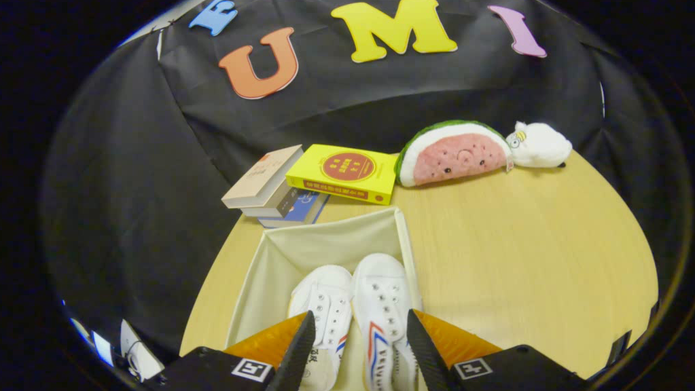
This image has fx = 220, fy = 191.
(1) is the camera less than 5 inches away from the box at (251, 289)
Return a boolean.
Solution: false
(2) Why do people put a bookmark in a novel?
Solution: It helps them find the page where they stopped reading.
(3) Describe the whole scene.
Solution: A light wooden table holds a cream bin with a pair of white shoes in it, a few books, a watermelon slice plush and a small white soft toy. Black cloth hangs behind the table with large colourful letters on it. The two gripper fingers reach in from the bottom of the view.
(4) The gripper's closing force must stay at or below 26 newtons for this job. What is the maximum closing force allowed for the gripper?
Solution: The closing force may be at most 26 newtons.
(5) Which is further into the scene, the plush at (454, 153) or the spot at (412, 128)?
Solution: the spot at (412, 128)
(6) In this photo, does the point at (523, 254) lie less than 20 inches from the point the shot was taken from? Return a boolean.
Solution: true
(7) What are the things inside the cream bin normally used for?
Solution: They are worn on the feet for walking and protection.
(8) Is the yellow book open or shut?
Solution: It is shut.
